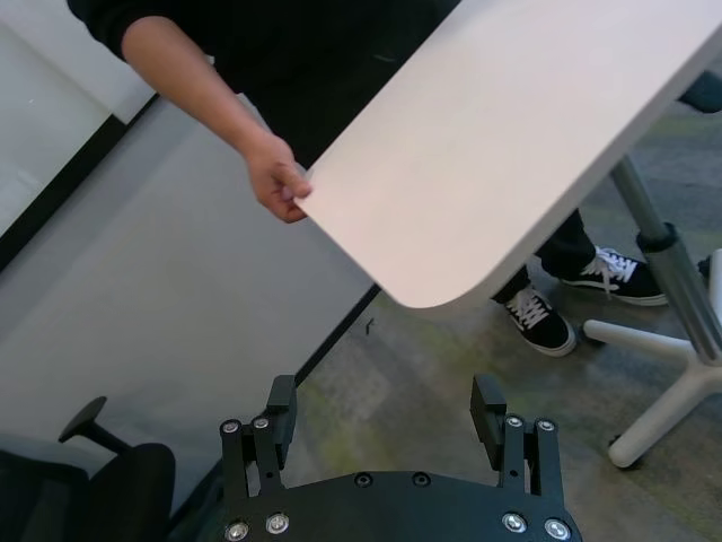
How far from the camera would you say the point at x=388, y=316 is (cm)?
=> 160.5 centimetres.
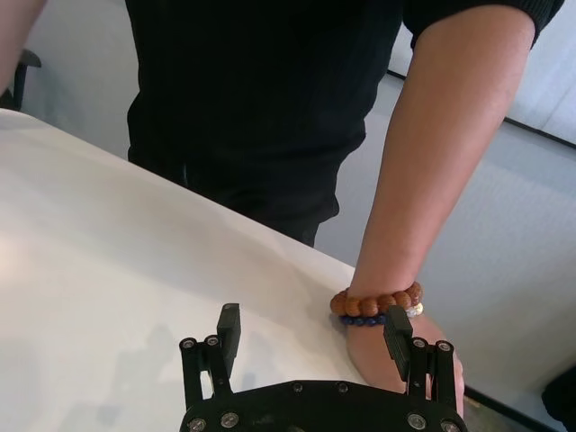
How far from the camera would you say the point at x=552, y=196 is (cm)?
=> 110.3 centimetres.
